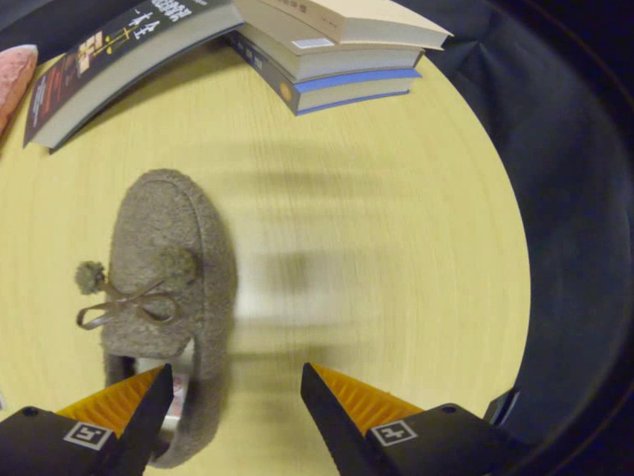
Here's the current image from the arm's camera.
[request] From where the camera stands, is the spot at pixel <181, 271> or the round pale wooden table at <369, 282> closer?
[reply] spot at pixel <181, 271>
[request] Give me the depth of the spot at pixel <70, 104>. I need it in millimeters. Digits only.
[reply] 136
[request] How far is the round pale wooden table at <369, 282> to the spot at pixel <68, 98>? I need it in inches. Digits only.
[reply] 13.0
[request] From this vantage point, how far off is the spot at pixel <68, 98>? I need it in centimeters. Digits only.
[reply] 13.1
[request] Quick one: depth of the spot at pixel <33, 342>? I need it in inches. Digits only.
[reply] 5.2
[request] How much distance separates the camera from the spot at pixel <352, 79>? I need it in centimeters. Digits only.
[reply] 20.4
